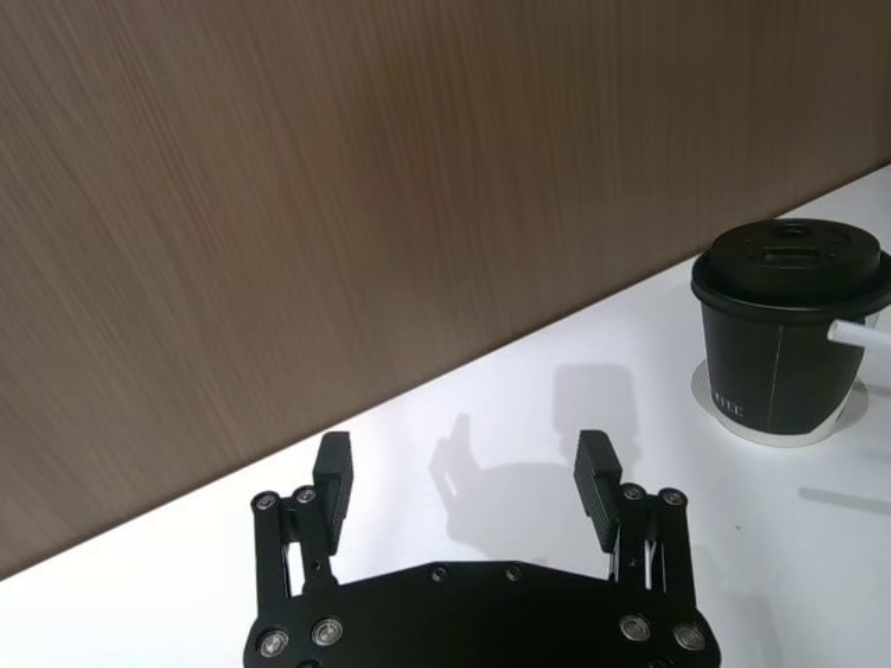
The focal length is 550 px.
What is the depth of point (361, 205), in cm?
35.7
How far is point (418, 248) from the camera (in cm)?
38.7
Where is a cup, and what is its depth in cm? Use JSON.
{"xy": [774, 281], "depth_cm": 25.1}
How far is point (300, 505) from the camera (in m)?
0.142
